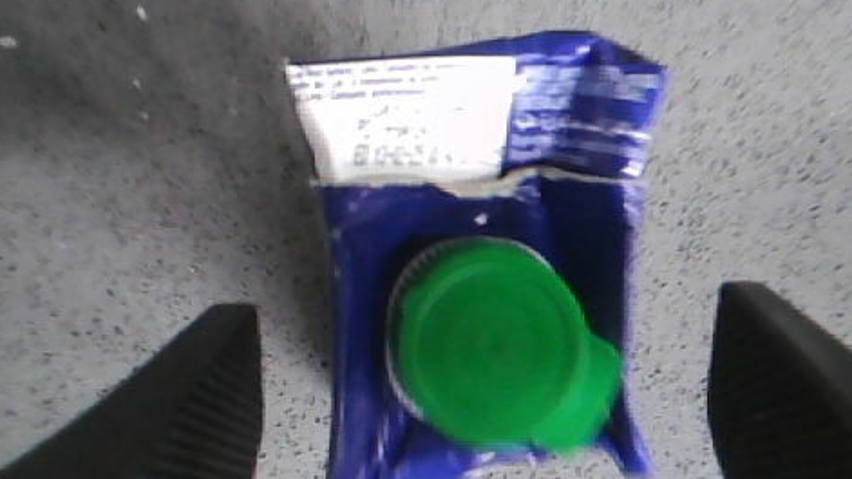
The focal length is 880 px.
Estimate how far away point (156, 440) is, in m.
0.080
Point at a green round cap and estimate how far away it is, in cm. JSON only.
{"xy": [498, 360], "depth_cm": 14.9}
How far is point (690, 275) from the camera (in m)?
0.355
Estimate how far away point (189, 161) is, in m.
0.345
